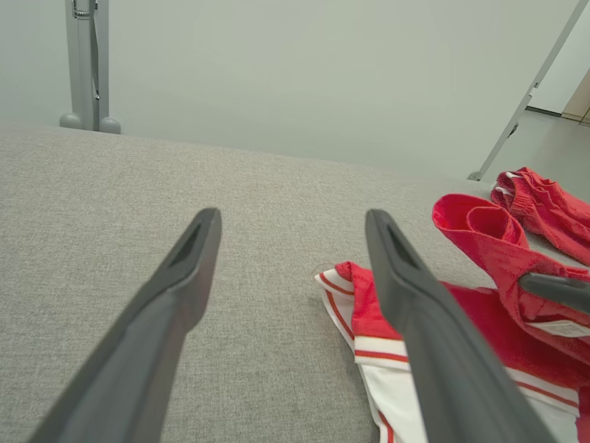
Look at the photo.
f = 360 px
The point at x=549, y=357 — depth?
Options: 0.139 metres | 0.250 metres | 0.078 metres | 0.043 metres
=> 0.250 metres
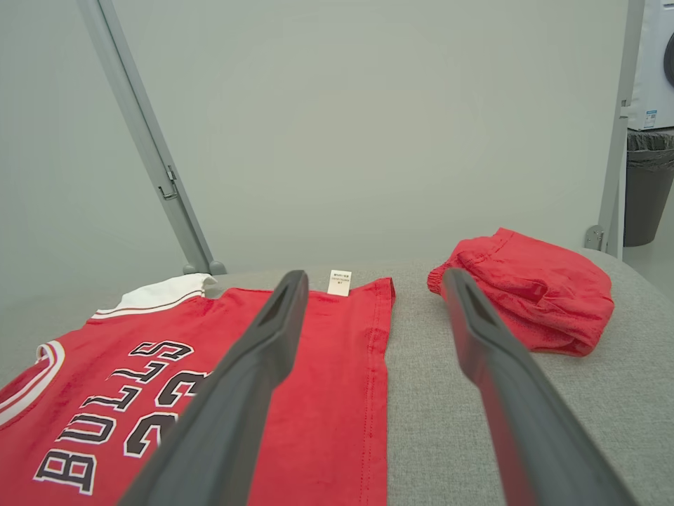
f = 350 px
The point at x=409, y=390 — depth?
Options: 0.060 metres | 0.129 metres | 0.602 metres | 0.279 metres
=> 0.279 metres
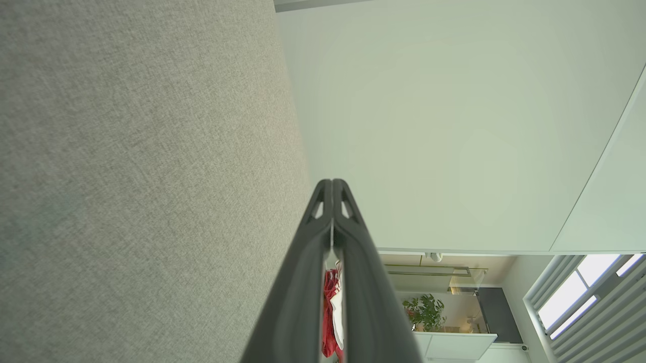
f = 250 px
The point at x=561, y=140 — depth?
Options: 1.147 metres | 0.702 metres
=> 0.702 metres
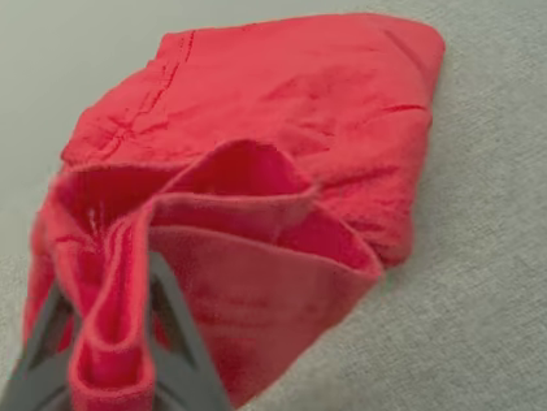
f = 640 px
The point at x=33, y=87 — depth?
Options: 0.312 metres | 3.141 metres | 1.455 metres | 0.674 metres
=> 0.674 metres
